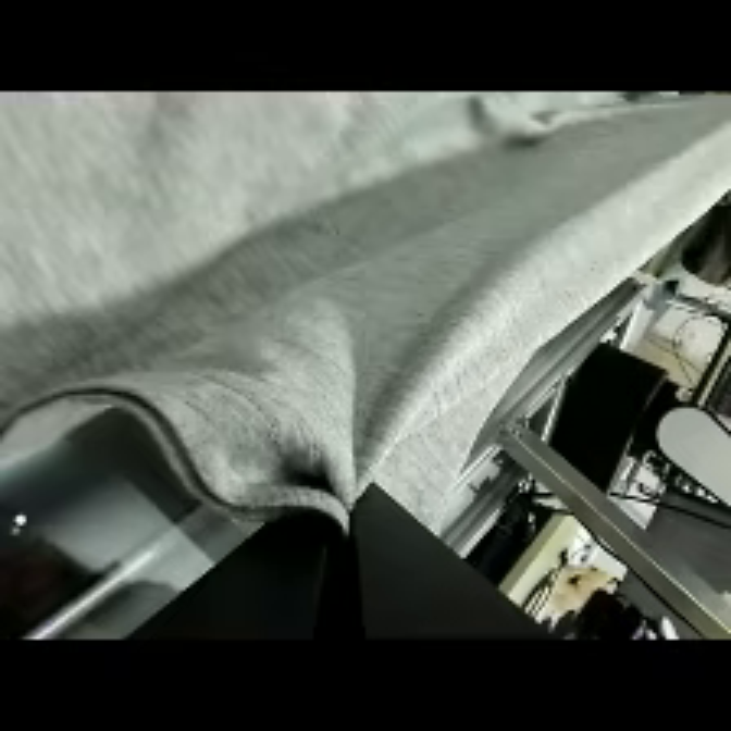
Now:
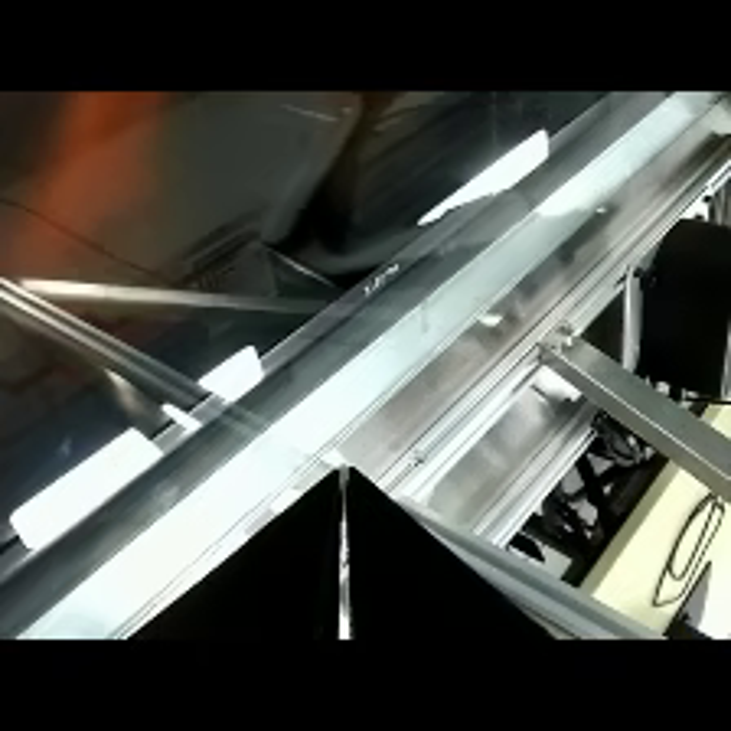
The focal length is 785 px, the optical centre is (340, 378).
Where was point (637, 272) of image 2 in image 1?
[567, 380]
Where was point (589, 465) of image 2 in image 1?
[488, 535]
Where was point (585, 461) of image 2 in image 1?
[487, 532]
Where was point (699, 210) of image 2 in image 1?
[610, 336]
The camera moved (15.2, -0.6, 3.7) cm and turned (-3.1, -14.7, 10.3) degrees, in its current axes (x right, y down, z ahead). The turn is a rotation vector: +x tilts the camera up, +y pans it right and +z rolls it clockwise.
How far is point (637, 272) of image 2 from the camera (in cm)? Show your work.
Same point in image 1: (567, 380)
Lens distortion: small
Without the rotation = (567, 380) rotated by (3.1, 14.7, -10.3) degrees = (800, 270)
Disparity in x = 800 - 637 = 163 px
Pixels from centre = 800 - 340 = 460 px
Depth = (focal length * move right - pixels from centre * move ahead) / disparity = (785 * 15.2 - 460 * 3.7) / 163 = (11932 - 1702) / 163 = 10230 / 163 = 62.8 cm
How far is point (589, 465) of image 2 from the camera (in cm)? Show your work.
Same point in image 1: (488, 535)
Lens distortion: small
Without the rotation = (488, 535) rotated by (3.1, 14.7, -10.3) degrees = (734, 453)
Disparity in x = 734 - 589 = 145 px
Pixels from centre = 734 - 340 = 394 px
Depth = (focal length * move right - pixels from centre * move ahead) / disparity = (785 * 15.2 - 394 * 3.7) / 145 = (11932 - 1457.8) / 145 = 10474.2 / 145 = 72.2 cm
